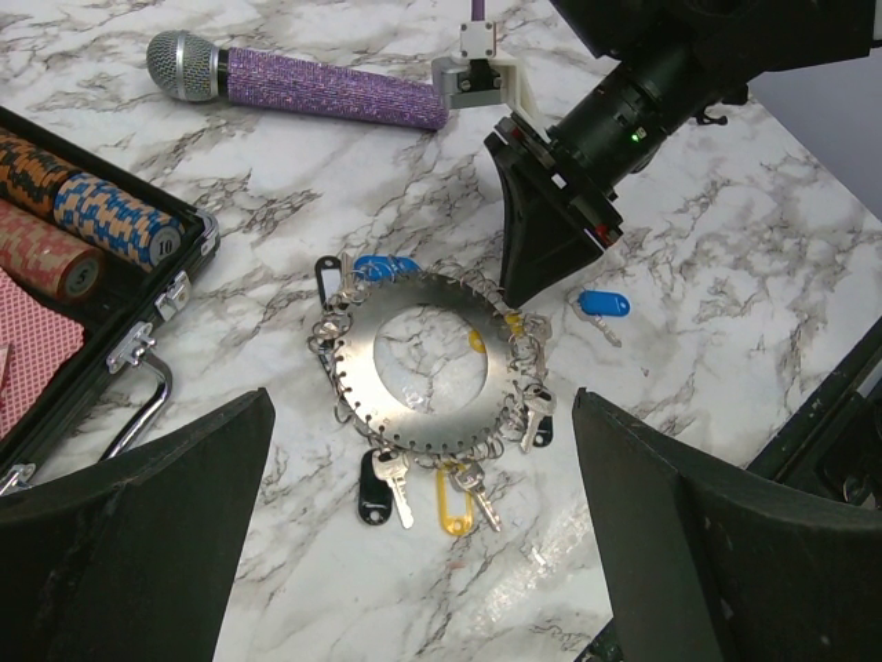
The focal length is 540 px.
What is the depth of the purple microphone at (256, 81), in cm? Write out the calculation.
Physical size: about 23.9 cm
Edges: (147, 57), (446, 123)
Size in pixels = sqrt((446 - 147)^2 + (123 - 57)^2) = 306 px
Distance = focal length * physical size / size in pixels = 540 * 23.9 / 306 = 42.2 cm
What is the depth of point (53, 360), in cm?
30.7
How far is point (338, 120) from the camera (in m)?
0.471
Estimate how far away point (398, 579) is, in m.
0.331
